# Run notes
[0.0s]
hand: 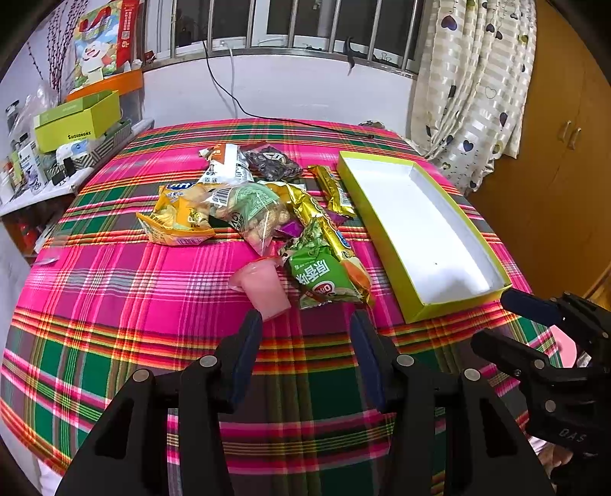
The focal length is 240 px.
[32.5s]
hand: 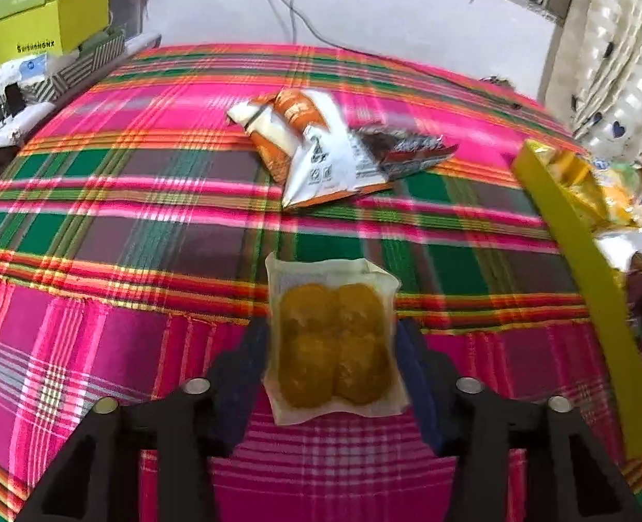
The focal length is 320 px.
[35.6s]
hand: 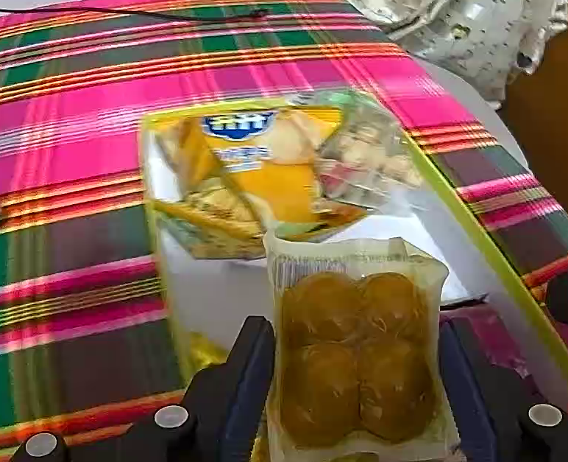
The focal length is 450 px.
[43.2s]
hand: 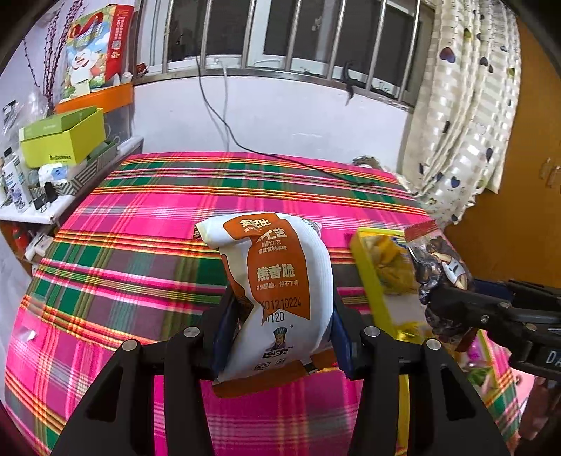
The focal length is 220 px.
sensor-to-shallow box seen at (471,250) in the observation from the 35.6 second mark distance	9 in
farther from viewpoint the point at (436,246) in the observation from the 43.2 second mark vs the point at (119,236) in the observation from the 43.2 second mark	the point at (119,236) in the observation from the 43.2 second mark
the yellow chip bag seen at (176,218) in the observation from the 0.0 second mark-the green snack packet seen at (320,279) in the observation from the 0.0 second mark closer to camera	the green snack packet
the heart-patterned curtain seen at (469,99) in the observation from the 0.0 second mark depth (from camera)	22 in
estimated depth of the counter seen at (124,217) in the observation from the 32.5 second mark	7 in
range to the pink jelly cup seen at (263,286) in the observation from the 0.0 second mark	7 in
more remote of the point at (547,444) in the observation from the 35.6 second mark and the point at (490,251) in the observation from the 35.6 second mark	the point at (490,251) in the observation from the 35.6 second mark
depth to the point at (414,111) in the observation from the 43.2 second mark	22 in
